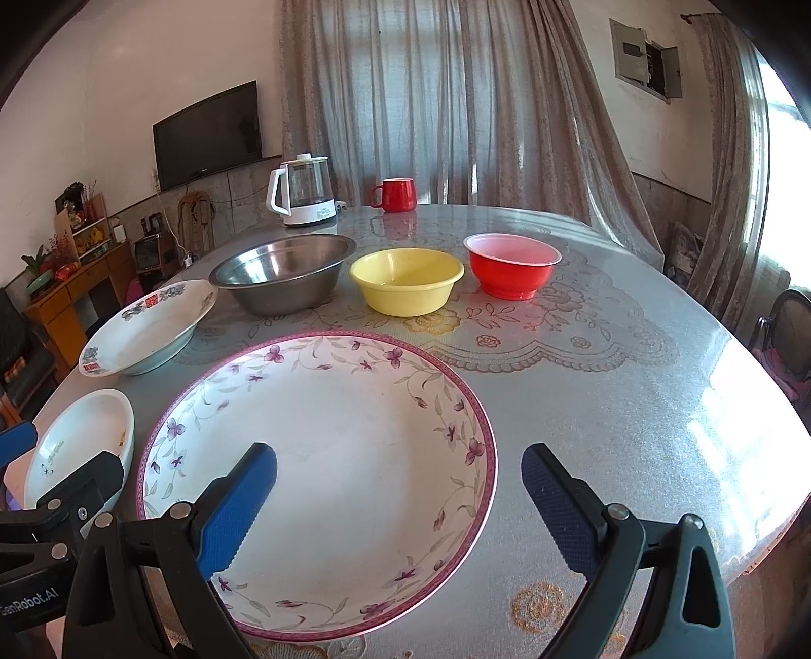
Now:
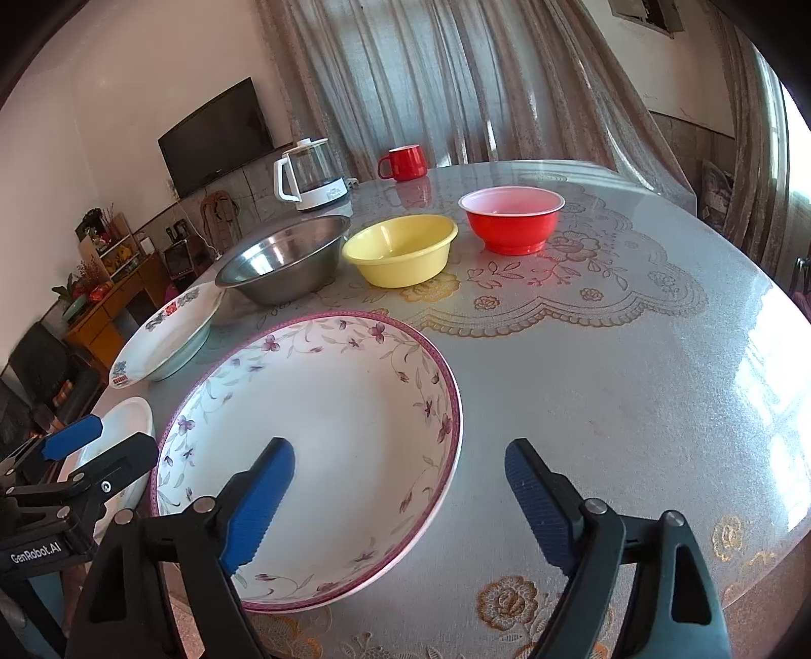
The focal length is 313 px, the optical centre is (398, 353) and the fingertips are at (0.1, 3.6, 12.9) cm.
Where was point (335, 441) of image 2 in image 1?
[352, 460]
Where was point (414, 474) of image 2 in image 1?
[444, 494]
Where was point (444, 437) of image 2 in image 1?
[475, 460]
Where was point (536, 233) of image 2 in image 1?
[533, 282]
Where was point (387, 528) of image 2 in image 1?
[425, 546]
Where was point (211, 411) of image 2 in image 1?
[204, 417]
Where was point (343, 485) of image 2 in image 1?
[367, 505]
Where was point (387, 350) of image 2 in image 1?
[403, 375]
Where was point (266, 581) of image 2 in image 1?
[292, 608]
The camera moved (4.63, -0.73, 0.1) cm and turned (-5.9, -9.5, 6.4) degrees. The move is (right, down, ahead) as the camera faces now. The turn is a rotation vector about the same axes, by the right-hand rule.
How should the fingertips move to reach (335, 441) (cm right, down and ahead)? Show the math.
Same point in image 1: (352, 460)
Lens distortion: small
With the camera's turn undone = (352, 460) rotated by (5.9, 9.5, -6.4) degrees = (415, 426)
Disparity in x = 415 - 335 = 80 px
Pixels from centre = 415 - 398 = 17 px
Depth = (focal length × move right - pixels from centre × move ahead) / disparity = (313 × 4.63 - 17 × 0.1) / 80 = (1449.19 - 1.7) / 80 = 1447.49 / 80 = 18.1 cm
Right of the camera ≈ -3.8 cm
Down from the camera ≈ 5.3 cm
From the fingertips = (right, down, depth) - fingertips = (-3.8, 5.3, 18.1) - (0.1, 3.6, 12.9) = (-3.9, 1.7, 5.2) cm
Is that point where the fingertips would close? no
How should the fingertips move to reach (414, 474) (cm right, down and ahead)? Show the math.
Same point in image 1: (444, 494)
Lens distortion: small
With the camera's turn undone = (444, 494) rotated by (5.9, 9.5, -6.4) degrees = (510, 453)
Disparity in x = 510 - 414 = 96 px
Pixels from centre = 510 - 398 = 112 px
Depth = (focal length × move right - pixels from centre × move ahead) / disparity = (313 × 4.63 - 112 × 0.1) / 96 = (1449.19 - 11.2) / 96 = 1437.99 / 96 = 15.0 cm
Right of the camera ≈ 0.8 cm
Down from the camera ≈ 6.1 cm
From the fingertips = (right, down, depth) - fingertips = (0.8, 6.1, 15.0) - (0.1, 3.6, 12.9) = (0.7, 2.5, 2.1) cm
Is that point where the fingertips would close? no
